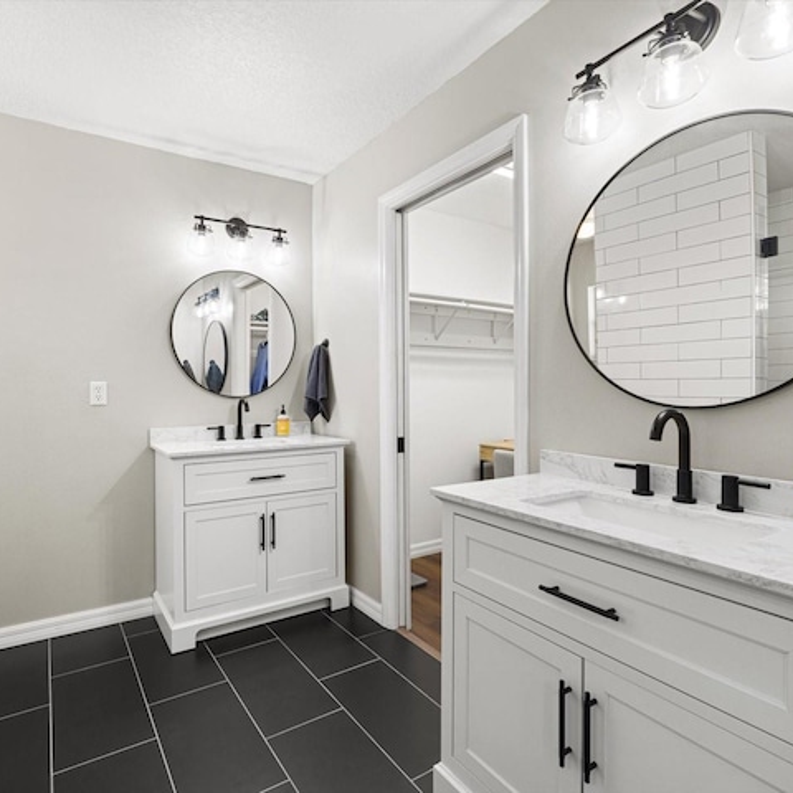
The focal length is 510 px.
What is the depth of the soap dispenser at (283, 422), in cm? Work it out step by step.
Edges: (282, 404), (282, 437)
True span ≈ 19.5 cm
Span in pixels = 437 - 404 = 33 px
Depth = focal length × true span / span in pixels = 510 × 19.5 / 33 = 301.4 cm
